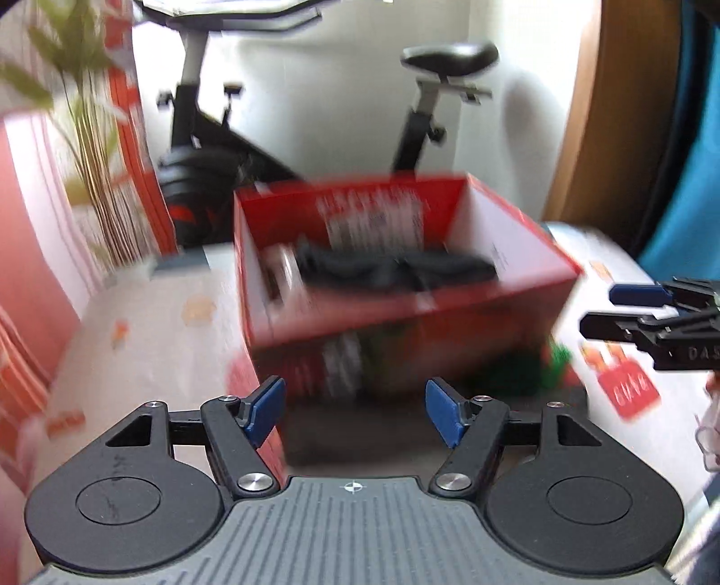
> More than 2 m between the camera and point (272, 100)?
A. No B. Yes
A.
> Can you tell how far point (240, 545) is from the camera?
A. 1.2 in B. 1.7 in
B.
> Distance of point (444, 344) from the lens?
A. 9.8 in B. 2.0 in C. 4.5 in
A.
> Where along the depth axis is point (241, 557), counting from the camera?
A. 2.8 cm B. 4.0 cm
B.
